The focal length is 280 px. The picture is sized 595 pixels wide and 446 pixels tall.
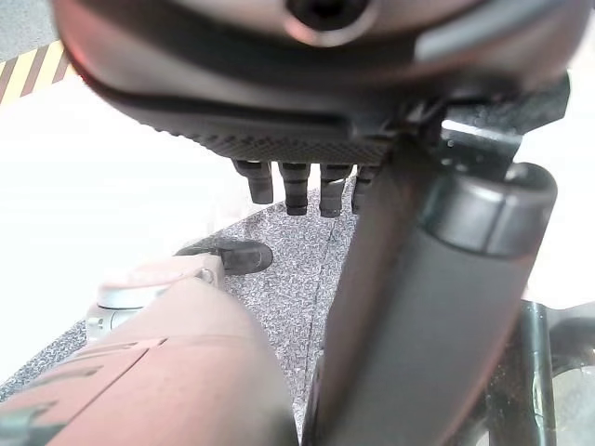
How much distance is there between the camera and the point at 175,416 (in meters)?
0.117

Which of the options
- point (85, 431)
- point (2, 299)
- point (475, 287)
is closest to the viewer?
point (475, 287)

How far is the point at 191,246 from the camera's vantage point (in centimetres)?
58.2

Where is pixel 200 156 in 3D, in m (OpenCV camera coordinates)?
(-0.238, -0.165, 0.601)

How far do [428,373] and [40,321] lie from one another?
68.7 centimetres

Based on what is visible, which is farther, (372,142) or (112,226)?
(112,226)

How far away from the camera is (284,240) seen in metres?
0.631

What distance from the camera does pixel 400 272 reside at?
56mm

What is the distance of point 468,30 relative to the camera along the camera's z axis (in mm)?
43

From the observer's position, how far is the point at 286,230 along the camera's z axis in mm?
634

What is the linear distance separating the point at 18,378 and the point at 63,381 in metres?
0.557

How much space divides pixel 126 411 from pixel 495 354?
137 mm

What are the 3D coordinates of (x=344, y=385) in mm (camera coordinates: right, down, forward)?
(8, 36, 68)

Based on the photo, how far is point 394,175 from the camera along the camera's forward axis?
0.060 metres

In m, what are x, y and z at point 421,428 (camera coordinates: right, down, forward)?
(0.026, 0.046, 0.067)

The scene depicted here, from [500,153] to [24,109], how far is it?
0.791 m

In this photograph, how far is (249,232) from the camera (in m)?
0.615

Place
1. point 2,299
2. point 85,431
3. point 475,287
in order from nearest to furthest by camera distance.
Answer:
1. point 475,287
2. point 85,431
3. point 2,299

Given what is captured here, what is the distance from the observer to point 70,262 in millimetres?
526

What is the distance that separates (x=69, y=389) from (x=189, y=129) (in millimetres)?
140

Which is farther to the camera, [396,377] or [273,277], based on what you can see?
[273,277]

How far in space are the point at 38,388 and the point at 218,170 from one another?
0.531m

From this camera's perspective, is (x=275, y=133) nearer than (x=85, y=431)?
Yes
